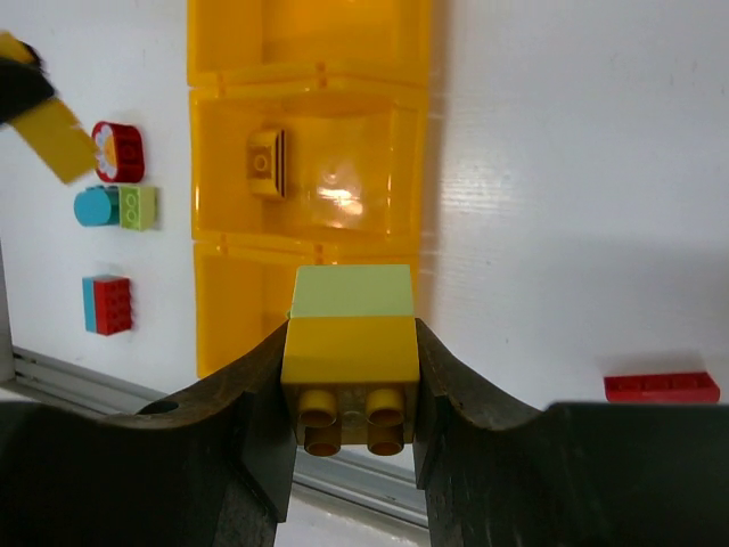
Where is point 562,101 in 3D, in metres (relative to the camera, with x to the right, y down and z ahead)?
(0.130, -0.117, 0.308)

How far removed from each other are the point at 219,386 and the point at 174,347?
1.538 ft

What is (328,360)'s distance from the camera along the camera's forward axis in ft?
0.345

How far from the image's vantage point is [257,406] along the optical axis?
0.083 metres

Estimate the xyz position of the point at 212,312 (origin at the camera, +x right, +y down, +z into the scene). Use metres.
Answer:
(-0.138, 0.036, 0.380)

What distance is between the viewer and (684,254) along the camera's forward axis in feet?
0.955

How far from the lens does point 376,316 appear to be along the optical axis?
11.5 cm

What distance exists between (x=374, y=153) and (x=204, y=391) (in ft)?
1.019

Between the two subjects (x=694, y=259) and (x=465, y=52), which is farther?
(x=465, y=52)

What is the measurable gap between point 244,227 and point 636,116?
1.032ft

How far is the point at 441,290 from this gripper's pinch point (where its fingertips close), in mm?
224

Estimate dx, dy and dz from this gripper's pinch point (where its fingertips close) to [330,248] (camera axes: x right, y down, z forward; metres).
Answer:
(-0.024, -0.034, 0.163)

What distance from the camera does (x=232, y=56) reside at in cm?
36.8

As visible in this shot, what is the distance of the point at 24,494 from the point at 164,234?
1.640ft

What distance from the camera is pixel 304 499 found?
45.6 cm

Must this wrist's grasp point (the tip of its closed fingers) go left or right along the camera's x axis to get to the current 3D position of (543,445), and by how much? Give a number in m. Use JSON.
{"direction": "right", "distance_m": 0.020}

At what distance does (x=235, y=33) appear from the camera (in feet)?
1.205

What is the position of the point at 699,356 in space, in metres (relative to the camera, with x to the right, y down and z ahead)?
(0.218, 0.058, 0.296)

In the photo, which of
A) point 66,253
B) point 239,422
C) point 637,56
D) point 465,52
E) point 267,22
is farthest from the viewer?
point 66,253

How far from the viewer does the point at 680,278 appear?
0.294m

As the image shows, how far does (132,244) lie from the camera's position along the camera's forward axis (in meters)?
0.512

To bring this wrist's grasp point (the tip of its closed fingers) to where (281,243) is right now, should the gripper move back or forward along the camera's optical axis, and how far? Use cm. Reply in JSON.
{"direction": "forward", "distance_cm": 18.1}

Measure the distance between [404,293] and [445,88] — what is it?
0.874 feet

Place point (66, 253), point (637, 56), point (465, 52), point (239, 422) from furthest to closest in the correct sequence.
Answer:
point (66, 253) > point (465, 52) > point (637, 56) > point (239, 422)

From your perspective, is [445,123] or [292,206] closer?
[445,123]

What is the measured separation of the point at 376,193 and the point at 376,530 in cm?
31.4
